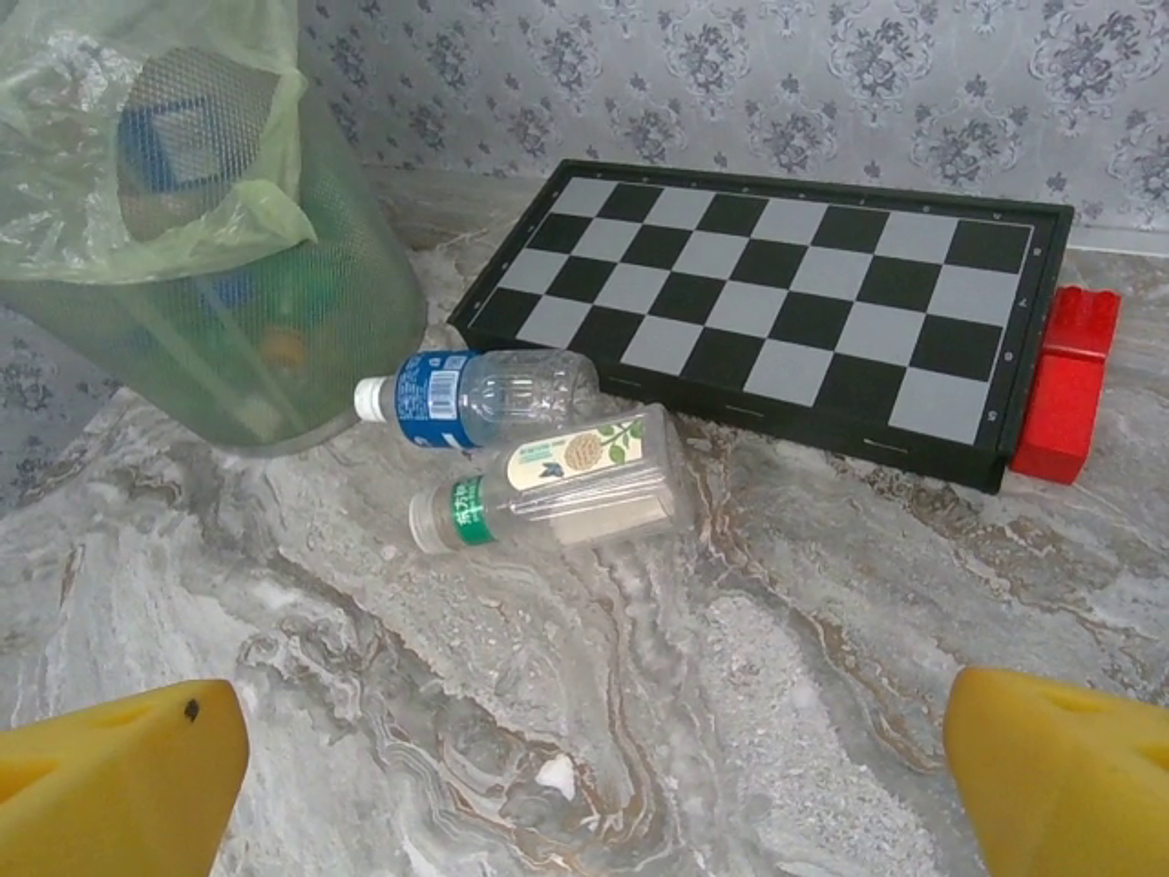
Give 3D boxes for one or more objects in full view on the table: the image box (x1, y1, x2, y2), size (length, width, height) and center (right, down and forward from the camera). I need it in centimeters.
- red plastic object: [1010, 287, 1120, 484]; [12.1, 3.2, 3.1]; [26.1, -3.0, 38.2] cm
- clear plastic bottle: [409, 404, 696, 554]; [16.2, 5.1, 6.5]; [-2.1, 3.7, 40.7] cm

